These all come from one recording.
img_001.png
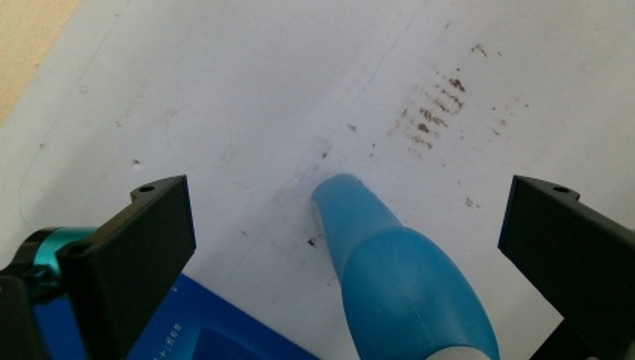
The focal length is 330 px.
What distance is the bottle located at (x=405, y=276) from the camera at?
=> Approx. 11.9cm
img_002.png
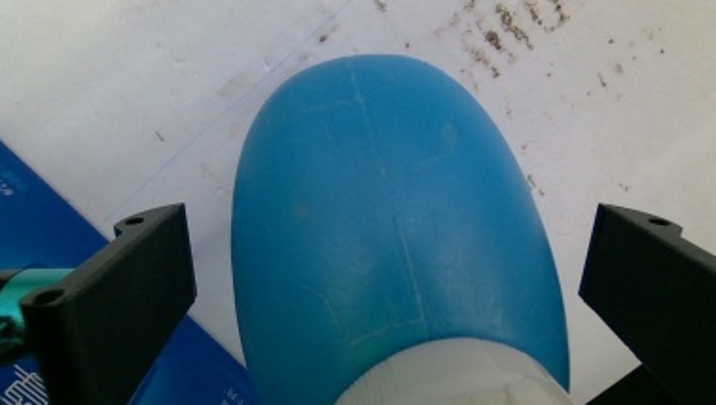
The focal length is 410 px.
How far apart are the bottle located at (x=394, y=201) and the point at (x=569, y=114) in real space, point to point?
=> Approx. 21.2cm
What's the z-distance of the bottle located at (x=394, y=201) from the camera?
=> Approx. 5.4cm
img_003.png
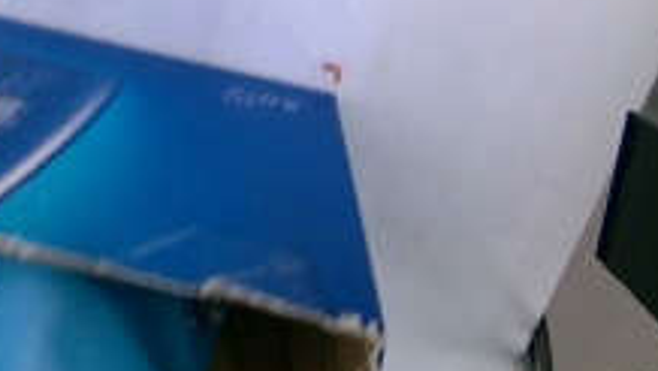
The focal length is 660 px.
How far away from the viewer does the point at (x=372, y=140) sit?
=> Approx. 32.2cm
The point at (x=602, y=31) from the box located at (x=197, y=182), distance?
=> Approx. 20.9cm
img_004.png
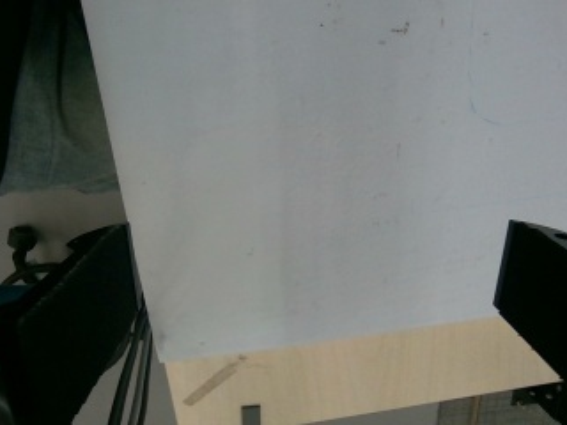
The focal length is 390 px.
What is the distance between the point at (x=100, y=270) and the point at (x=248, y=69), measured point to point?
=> Approx. 24.7cm
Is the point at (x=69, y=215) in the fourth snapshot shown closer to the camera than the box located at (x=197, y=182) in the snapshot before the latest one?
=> No
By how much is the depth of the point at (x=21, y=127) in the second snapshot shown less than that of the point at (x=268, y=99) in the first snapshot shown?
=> 6.7cm
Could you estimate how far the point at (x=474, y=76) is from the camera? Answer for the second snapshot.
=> Approx. 21.6cm
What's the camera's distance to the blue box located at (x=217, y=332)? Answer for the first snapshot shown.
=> Approx. 23.9cm
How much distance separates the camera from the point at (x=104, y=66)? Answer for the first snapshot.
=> Approx. 24.3cm
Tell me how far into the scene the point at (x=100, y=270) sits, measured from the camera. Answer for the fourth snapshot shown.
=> Approx. 7.9cm
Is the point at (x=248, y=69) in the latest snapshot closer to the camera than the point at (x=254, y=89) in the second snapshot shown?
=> No
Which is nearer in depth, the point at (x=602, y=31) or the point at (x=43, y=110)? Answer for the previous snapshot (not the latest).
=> The point at (x=43, y=110)
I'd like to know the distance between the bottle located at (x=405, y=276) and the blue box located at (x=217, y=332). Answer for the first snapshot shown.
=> Approx. 17.7cm
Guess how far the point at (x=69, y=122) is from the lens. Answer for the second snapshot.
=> Approx. 19.5cm
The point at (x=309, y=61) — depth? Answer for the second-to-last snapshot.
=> Approx. 30.1cm
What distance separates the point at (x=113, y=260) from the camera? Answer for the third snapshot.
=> Approx. 15.0cm
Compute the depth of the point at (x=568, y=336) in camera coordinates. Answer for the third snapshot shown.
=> Approx. 131.2cm
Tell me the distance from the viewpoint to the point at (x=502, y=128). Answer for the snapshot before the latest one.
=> Approx. 32.6cm
